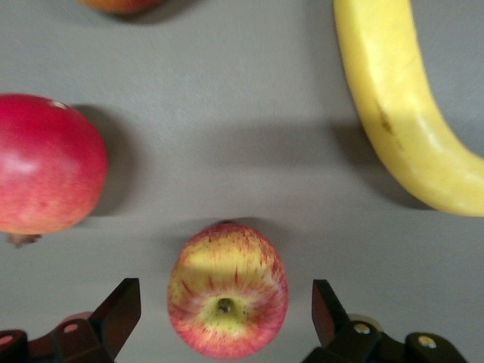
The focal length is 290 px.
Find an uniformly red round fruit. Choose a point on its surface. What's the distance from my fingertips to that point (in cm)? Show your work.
Where the fingertips would meet: at (226, 295), depth ≈ 16.4 cm
Uniformly red round fruit: at (53, 150), depth ≈ 14.4 cm
Forward = object depth - fingertip depth = 14.4 - 16.4 = -2.0 cm
Right of the fingertips ≈ -8.4 cm
Down from the fingertips ≈ -7.9 cm
Distance = √(forward² + right² + down²) = √((-2.0)² + (-8.4)² + (-7.9)²) = 11.7 cm
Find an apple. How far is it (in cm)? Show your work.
Pixel: (229, 294)
Opposite edges: (171, 272), (286, 310)
Span in pixels = √((286 - 171)² + (310 - 272)²) = 121 px
True span ≈ 6.8 cm
Depth = focal length · true span / span in pixels = 290 · 6.8 / 121 = 16.3 cm
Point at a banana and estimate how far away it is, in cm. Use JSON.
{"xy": [411, 136], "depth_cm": 16.3}
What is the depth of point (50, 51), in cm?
19.4
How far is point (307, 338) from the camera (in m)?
0.233
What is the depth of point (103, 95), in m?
0.198
